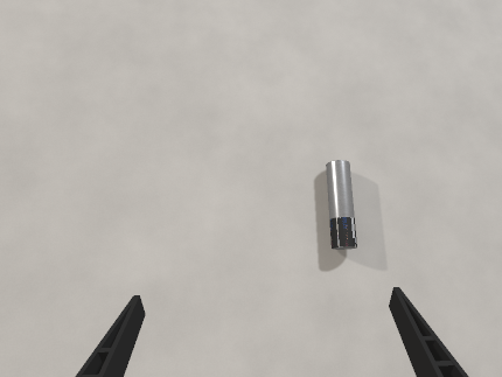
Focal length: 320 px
1. How far left or right should I steer the arm to line up with the battery?
5.4 centimetres to the right.
2. How far left or right should I steer the arm to line up with the point at (316, 158)?
4.1 centimetres to the right.
3. How far left or right should I steer the arm to line up with the point at (461, 154)?
16.9 centimetres to the right.
4. How far left or right should I steer the arm to line up with the point at (228, 238)?
2.8 centimetres to the left.
5. how far ahead along the gripper direction is the point at (316, 158)
14.2 centimetres.
6. In the approach direction, what's the distance between the fingertips and the battery?
10.0 centimetres.
7. how far do I still have to push forward to be even with the point at (461, 154)
15.5 centimetres.
